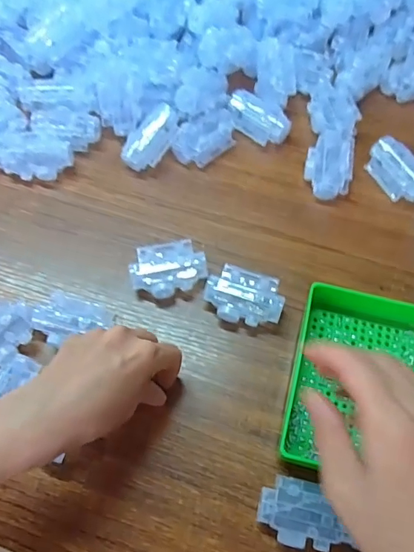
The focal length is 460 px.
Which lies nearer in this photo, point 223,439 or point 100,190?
point 223,439

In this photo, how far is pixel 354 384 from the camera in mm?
241

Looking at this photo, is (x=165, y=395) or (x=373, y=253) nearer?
(x=165, y=395)

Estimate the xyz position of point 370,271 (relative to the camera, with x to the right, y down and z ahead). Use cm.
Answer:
(15.6, -0.2, 44.3)

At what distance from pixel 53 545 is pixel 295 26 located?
0.58 m

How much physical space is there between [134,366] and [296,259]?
213 mm

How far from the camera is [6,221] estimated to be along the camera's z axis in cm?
46.4

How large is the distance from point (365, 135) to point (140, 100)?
245mm

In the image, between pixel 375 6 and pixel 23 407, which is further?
pixel 375 6

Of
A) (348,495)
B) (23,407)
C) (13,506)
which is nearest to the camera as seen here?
(348,495)

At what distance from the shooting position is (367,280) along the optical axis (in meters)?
0.44

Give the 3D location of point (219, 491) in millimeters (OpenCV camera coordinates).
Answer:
(10, 170, 346)

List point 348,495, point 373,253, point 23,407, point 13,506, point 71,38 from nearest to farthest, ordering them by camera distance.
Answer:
point 348,495
point 23,407
point 13,506
point 373,253
point 71,38

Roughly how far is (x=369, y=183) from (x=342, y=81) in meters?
0.12

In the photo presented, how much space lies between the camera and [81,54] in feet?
1.76

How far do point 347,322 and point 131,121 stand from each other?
300 millimetres

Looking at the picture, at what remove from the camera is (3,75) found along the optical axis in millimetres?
533

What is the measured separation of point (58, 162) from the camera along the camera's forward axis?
47.6 cm

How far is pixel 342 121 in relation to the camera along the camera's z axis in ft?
1.65

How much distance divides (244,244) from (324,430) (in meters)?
0.24

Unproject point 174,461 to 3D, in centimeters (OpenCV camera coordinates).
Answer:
(-2.6, 15.1, 35.9)

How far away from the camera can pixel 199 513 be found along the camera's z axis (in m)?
0.34

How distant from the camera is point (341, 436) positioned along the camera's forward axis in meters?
0.25
